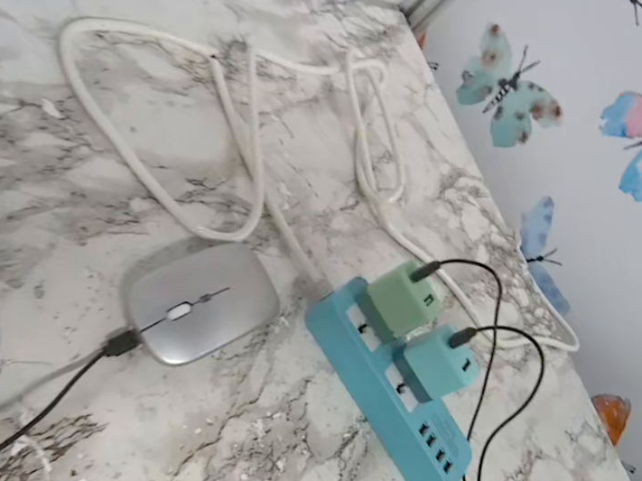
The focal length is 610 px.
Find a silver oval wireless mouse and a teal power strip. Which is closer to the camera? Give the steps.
Silver oval wireless mouse: pixel (194, 303), depth ≈ 35.7 cm
Teal power strip: pixel (417, 431), depth ≈ 43.5 cm
Depths: 35.7 < 43.5
Answer: silver oval wireless mouse
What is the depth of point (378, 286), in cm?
42.7
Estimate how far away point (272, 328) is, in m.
0.422
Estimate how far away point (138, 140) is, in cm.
40.8
